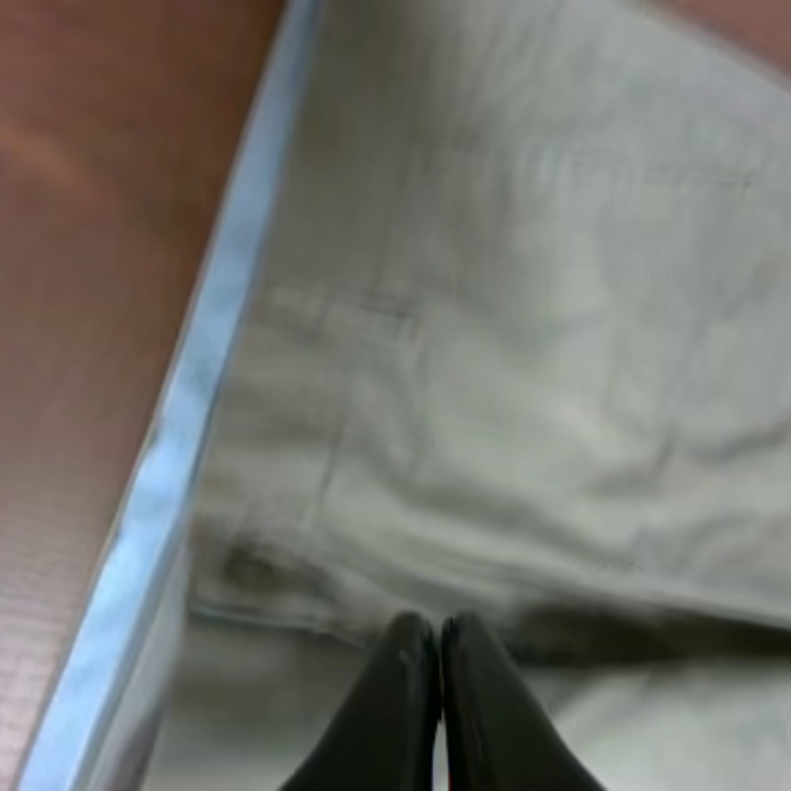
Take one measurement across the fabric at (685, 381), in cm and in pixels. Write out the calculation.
Real size ≈ 22.8 cm
Edges: (665, 614), (716, 45)
Size in the image = √((716 − 665)² + (614 − 45)²) = 571 px
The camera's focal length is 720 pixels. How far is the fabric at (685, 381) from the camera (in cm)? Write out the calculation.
Distance from the camera = focal length × real size ÷ size in the image = 720 × 22.8 ÷ 571 = 28.7 cm
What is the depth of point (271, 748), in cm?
22.3
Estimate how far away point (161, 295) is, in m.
0.211
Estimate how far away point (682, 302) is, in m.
0.279
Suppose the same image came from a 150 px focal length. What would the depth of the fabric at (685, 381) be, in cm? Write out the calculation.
Distance from the camera = focal length × real size ÷ size in the image = 150 × 22.8 ÷ 571 = 6.0 cm
